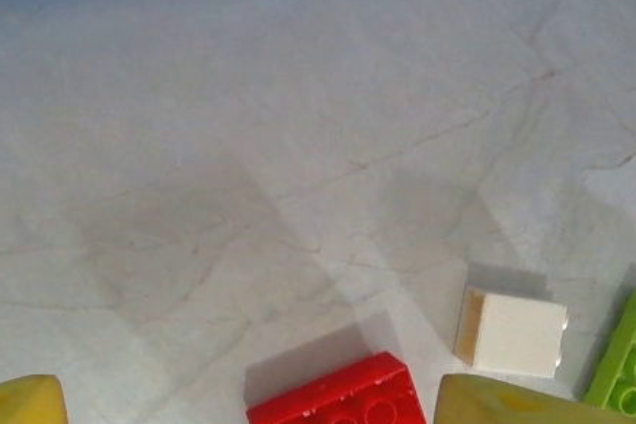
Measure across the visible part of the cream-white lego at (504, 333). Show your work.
True span ≈ 4.2 cm
Endpoints: (458, 325), (560, 344)
Apparent span = √((560 − 458)² + (344 − 325)²) = 104 px
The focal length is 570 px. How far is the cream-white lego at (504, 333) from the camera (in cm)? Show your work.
Distance from the camera = focal length × true span ÷ apparent span = 570 × 4.2 ÷ 104 = 23.0 cm
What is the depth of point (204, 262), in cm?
22.6
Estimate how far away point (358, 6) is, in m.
0.233
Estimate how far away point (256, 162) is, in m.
0.228
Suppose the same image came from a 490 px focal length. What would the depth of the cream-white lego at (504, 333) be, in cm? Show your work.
Distance from the camera = focal length × true span ÷ apparent span = 490 × 4.2 ÷ 104 = 19.8 cm
